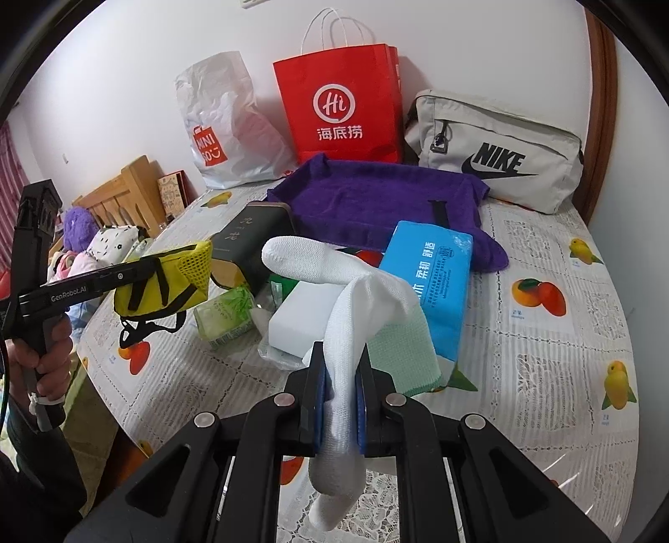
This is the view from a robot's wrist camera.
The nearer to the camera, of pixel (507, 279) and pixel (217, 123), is pixel (507, 279).
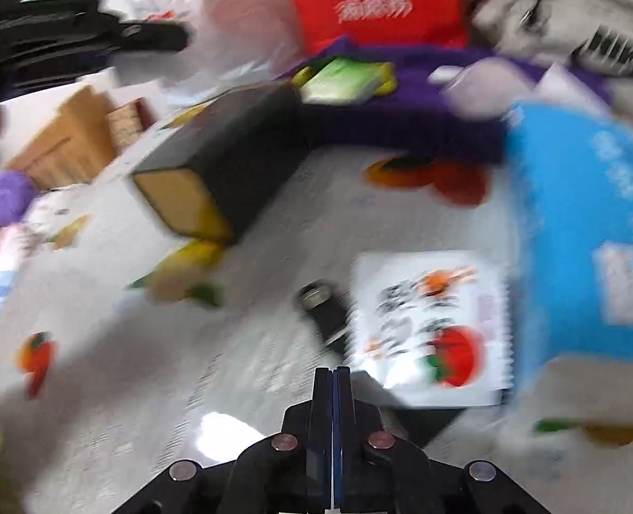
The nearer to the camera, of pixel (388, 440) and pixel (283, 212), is pixel (388, 440).
